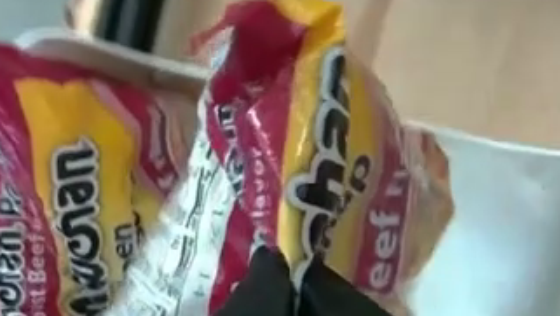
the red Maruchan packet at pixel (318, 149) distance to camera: 10 centimeters
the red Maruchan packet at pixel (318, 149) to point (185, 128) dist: 10 centimeters
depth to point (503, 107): 21 centimeters
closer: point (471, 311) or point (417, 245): point (417, 245)
